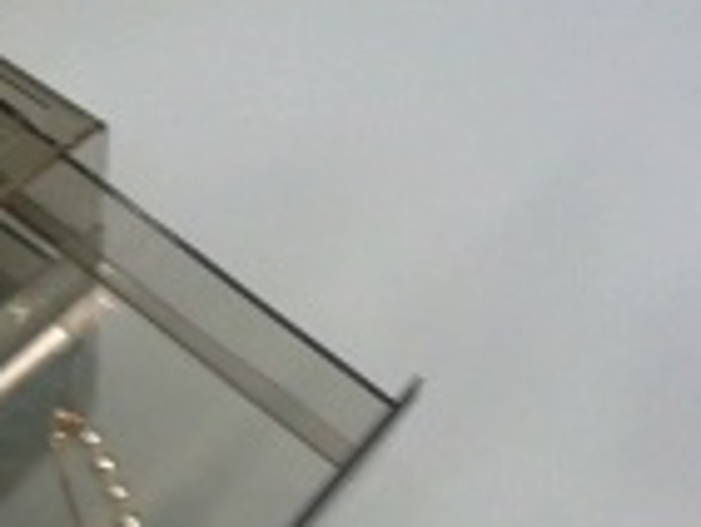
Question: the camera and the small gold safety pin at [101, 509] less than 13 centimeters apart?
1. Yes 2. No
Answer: 2

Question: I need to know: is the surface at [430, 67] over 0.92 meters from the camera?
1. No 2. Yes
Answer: 1

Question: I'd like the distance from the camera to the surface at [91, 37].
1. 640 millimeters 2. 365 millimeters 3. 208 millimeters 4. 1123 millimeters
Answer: 2

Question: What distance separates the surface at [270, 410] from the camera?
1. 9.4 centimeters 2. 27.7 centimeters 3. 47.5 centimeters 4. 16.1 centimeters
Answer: 2

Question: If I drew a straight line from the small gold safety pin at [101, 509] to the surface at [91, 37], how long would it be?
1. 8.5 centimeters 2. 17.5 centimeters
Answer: 2

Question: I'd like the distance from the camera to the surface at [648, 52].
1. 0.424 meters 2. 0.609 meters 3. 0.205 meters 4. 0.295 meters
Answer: 1

